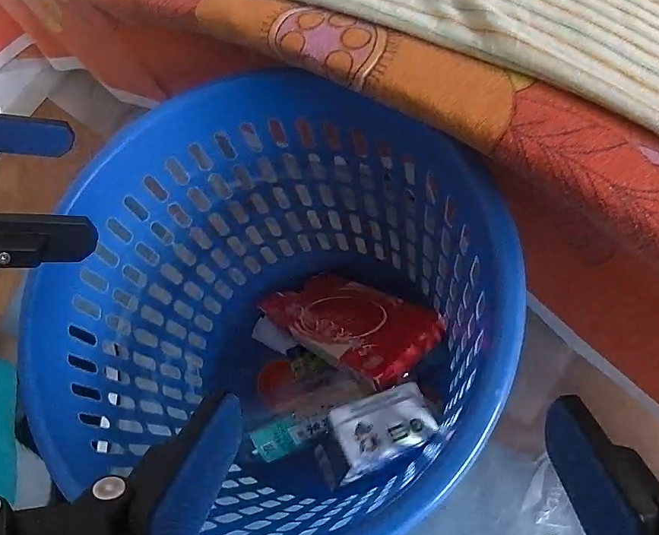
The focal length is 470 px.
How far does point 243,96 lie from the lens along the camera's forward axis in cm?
25.2

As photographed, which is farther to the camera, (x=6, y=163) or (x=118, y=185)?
(x=6, y=163)

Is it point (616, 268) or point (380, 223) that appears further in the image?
point (380, 223)

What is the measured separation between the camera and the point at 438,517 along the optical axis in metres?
0.35

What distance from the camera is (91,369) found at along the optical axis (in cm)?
25.3

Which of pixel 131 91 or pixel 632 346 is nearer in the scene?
pixel 632 346

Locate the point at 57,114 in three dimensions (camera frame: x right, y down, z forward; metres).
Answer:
(-0.513, -0.278, 0.729)

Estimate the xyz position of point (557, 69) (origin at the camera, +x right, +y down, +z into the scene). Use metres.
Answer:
(0.076, -0.069, 0.136)

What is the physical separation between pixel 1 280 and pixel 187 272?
46.3 centimetres

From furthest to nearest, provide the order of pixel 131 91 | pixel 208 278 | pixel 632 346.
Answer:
pixel 131 91 > pixel 208 278 > pixel 632 346

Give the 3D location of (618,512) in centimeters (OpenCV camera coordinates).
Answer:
(5.0, 4.5, 6.4)

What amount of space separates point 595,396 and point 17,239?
428 mm

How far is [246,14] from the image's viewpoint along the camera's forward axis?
0.19 meters

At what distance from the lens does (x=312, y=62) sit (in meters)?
0.17

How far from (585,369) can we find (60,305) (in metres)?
0.41

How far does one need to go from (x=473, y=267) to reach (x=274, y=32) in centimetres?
14.3

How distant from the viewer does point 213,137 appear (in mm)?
277

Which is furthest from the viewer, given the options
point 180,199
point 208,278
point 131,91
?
point 131,91

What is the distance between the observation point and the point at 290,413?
13.85 inches

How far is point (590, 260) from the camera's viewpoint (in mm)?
177

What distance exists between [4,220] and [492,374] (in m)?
0.18

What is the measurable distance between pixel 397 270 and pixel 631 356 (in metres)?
0.20

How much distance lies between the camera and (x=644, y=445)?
32.4cm
